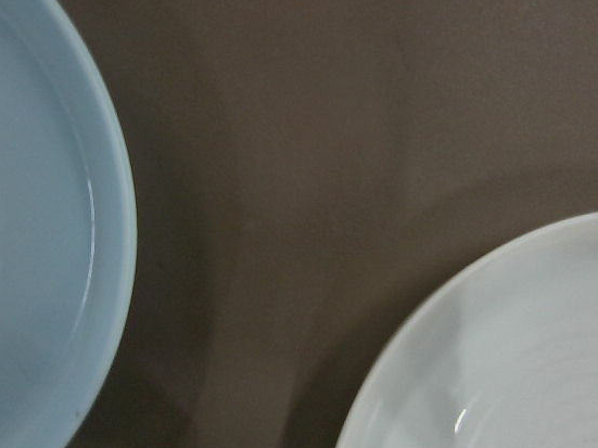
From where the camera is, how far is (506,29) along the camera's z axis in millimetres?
165

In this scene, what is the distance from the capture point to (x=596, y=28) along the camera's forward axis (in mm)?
168

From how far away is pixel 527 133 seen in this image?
168 mm

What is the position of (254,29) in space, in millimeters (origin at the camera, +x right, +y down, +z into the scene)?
(-14, -60, 157)

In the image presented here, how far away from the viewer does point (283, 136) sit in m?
0.160

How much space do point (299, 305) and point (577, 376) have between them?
96 mm

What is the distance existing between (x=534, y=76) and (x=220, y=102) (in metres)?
0.103

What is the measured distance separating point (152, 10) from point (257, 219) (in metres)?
0.070

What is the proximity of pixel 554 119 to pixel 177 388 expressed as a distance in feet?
0.495

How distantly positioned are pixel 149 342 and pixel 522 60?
0.151 metres

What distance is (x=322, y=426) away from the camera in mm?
168

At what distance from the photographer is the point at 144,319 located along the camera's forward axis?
0.160 m

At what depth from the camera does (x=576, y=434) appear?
0.170 metres

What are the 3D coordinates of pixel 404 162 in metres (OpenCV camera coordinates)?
(0.034, -0.020, 0.165)

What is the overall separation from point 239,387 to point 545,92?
139 millimetres

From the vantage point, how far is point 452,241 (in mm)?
168

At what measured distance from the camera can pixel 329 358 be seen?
16.7 cm

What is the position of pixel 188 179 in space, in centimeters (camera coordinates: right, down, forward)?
(-3.4, -1.4, 15.8)
